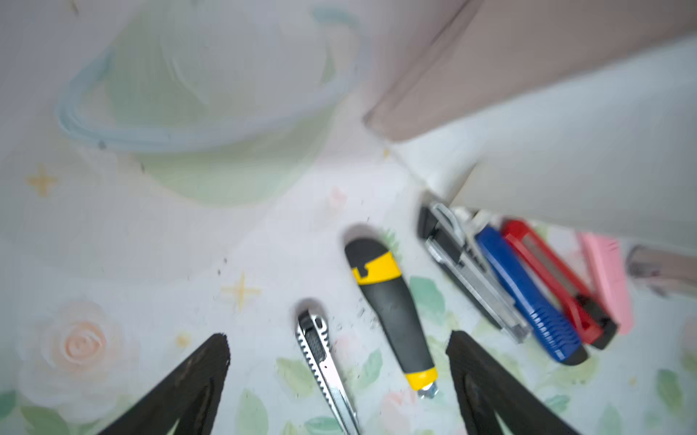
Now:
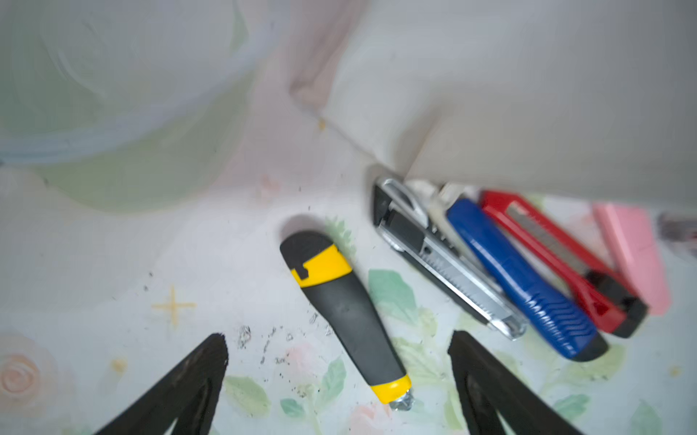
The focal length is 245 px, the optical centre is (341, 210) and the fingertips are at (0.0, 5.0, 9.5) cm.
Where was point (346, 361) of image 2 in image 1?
[385, 352]
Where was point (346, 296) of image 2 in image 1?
[395, 296]
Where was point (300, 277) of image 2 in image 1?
[360, 275]
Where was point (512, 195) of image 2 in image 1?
[526, 229]
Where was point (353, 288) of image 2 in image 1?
[400, 290]
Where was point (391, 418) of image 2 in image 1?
[415, 405]
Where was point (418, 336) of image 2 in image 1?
[444, 336]
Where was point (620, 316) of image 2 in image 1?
[598, 332]
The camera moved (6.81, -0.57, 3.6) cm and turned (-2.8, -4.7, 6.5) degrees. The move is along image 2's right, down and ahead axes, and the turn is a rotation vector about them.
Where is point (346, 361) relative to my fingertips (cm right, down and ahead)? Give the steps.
Same point in image 1: (385, 352)
Lens distortion: small
Corrected for the turn = (385, 352) rotated by (2.8, 4.7, -6.5) degrees = (420, 332)
Disparity in x = 420 - 346 = 74 px
Pixels from centre = 420 - 341 = 79 px
Depth = (focal length · move right - pixels from centre · move ahead) / disparity = (245 · 6.81 - 79 · 3.6) / 74 = (1668.45 - 284.4) / 74 = 1384.05 / 74 = 18.7 cm
Right of the camera ≈ 0.4 cm
Down from the camera ≈ 10.8 cm
From the fingertips = (right, down, depth) - fingertips = (0.4, 10.8, 18.7) - (0.0, 5.0, 9.5) = (0.4, 5.8, 9.2) cm
If I closed now, would that point be between the fingertips? no
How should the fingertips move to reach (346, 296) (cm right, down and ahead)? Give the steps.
Same point in image 1: (395, 296)
Lens distortion: small
Corrected for the turn = (395, 296) rotated by (2.8, 4.7, -6.5) degrees = (424, 277)
Disparity in x = 424 - 346 = 78 px
Pixels from centre = 424 - 341 = 83 px
Depth = (focal length · move right - pixels from centre · move ahead) / disparity = (245 · 6.81 - 83 · 3.6) / 78 = (1668.45 - 298.8) / 78 = 1369.65 / 78 = 17.6 cm
Right of the camera ≈ 0.4 cm
Down from the camera ≈ 5.8 cm
From the fingertips = (right, down, depth) - fingertips = (0.4, 5.8, 17.6) - (0.0, 5.0, 9.5) = (0.4, 0.8, 8.1) cm
If I closed now, would that point be between the fingertips? no
